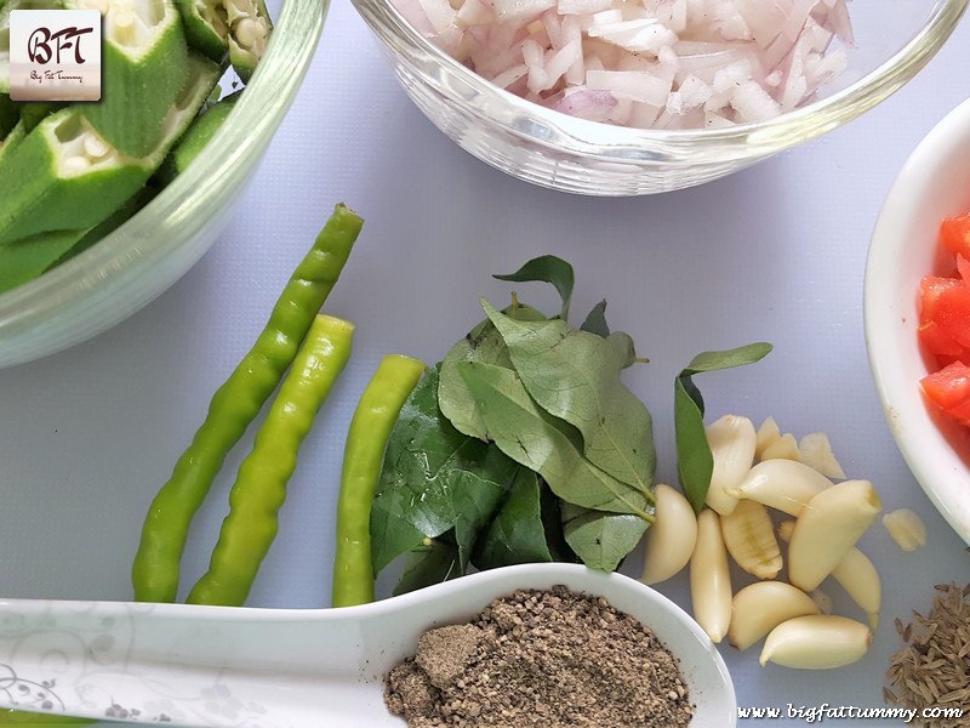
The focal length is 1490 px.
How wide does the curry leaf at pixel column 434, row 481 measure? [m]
About 0.023 meters
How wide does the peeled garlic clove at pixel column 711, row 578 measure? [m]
About 0.008 meters
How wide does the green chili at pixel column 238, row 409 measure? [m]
About 0.008 meters
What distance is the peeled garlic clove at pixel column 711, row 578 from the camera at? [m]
About 0.289 meters
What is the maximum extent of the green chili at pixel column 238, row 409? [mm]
About 86 millimeters
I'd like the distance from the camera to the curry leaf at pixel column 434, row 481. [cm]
About 28.5 centimeters
